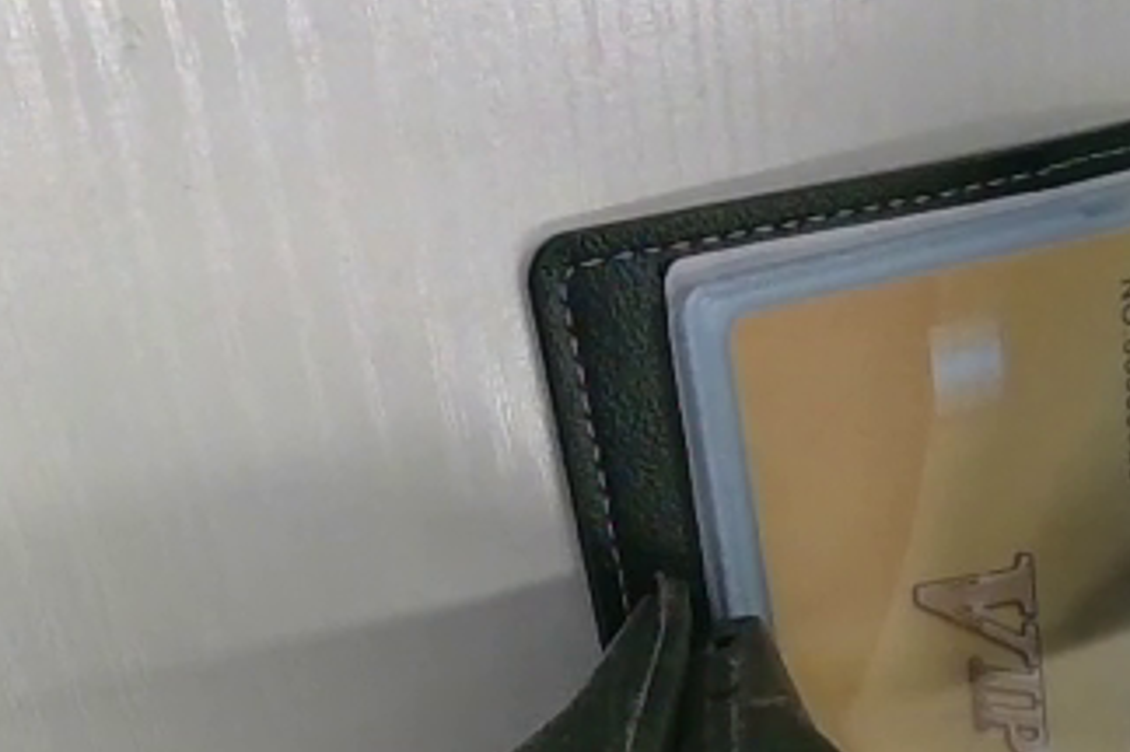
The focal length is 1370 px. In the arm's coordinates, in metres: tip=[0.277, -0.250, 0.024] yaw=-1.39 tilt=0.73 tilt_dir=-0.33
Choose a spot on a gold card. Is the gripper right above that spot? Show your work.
Gold card: pixel (963, 431)
Spot straight below the gripper: (684, 623)
Error right in the picture ≈ 0.029 m
Error up in the picture ≈ 0.022 m
Picture right, in the arm's axes = (cos(yaw), sin(yaw)) = (cos(-1.39), sin(-1.39)) = (0.180, -0.984)
Picture up, in the arm's axes = (-sin(yaw), cos(yaw)) = (0.984, 0.180)
Move = error right * picture right + error up * picture up = 0.029 * (0.180, -0.984) + 0.022 * (0.984, 0.180) = (0.027, -0.025) m
New position = tip + move = (0.277, -0.250) + (0.027, -0.025) = (0.304, -0.275) m
Length of the move = sqrt(0.027^2 + (-0.025)^2) = 0.037 m
Lined up (within 0.02 m)? 0.037 >= 0.02, so no
